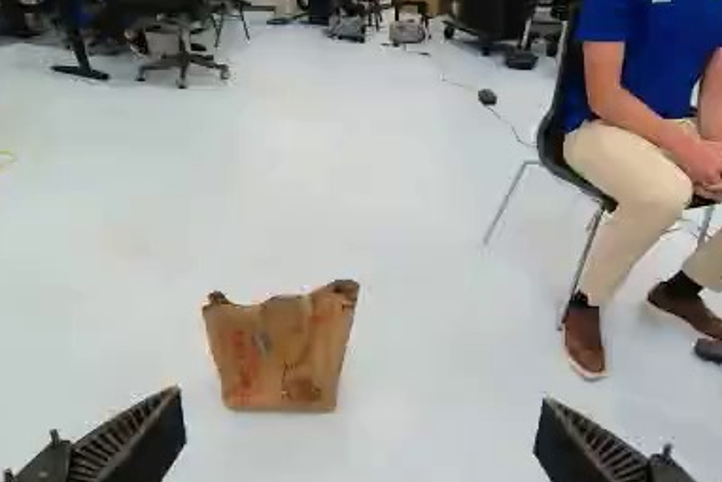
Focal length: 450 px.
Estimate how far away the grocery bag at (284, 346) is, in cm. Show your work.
Real size ≈ 30.7 cm
Endpoints: (208, 346), (346, 346)
Apparent size = 346 - 208 = 138 px
Depth = focal length · real size / apparent size = 450 · 30.7 / 138 = 100.1 cm
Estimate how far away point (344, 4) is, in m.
4.717
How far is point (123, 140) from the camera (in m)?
2.358
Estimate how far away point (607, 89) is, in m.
1.142
